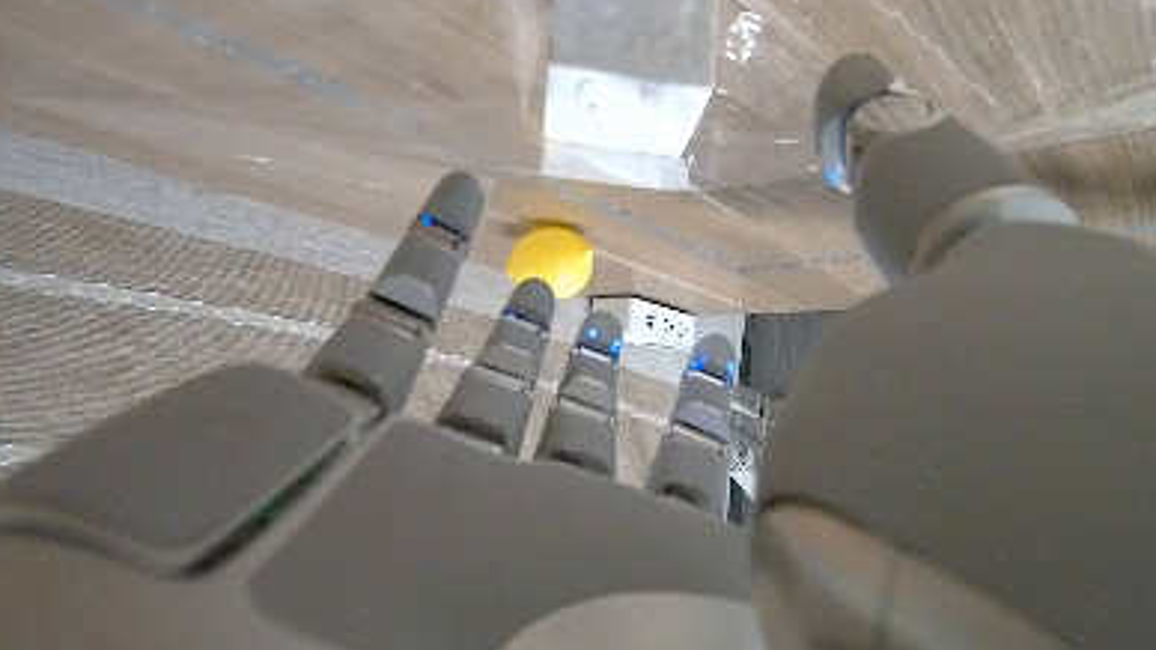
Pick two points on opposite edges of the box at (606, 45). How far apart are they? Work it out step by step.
Actual size ≈ 5.4 cm
Edges: (548, 41), (712, 54)
Size in the image = √((712 - 548)² + (54 - 41)²) = 165 px
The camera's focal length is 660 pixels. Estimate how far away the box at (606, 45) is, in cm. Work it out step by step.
Distance = focal length · actual size / size in the image = 660 · 5.4 / 165 = 21.6 cm
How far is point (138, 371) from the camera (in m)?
0.494
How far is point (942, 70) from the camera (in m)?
0.281
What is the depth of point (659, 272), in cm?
66.7
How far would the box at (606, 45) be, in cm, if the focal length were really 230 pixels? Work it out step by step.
Distance = focal length · actual size / size in the image = 230 · 5.4 / 165 = 7.5 cm
